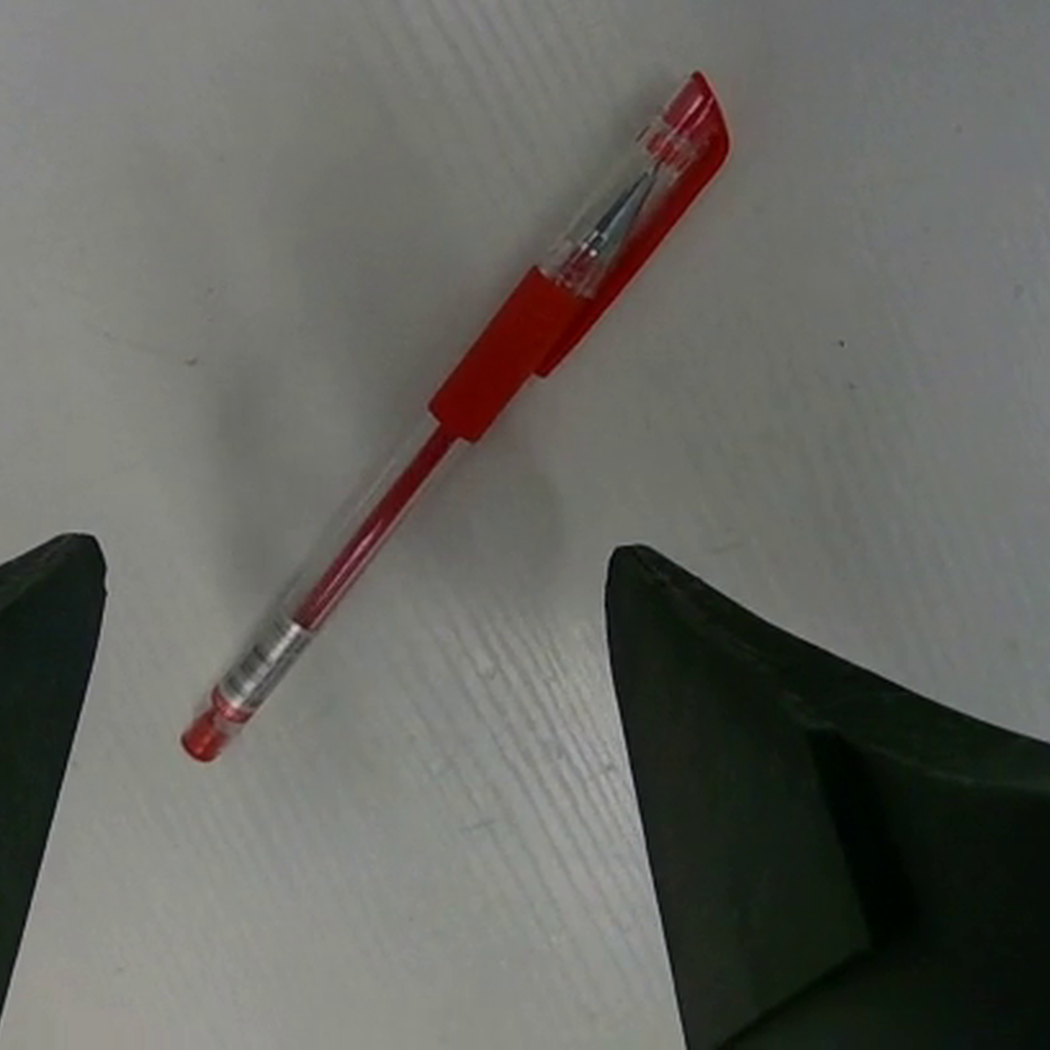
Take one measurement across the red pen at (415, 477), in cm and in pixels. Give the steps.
Actual size ≈ 14.6 cm
Opposite edges: (190, 755), (717, 105)
Size in the image = √((717 − 190)² + (755 − 105)²) = 837 px
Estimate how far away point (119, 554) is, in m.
0.192
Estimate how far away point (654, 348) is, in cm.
16.0
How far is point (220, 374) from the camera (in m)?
0.179
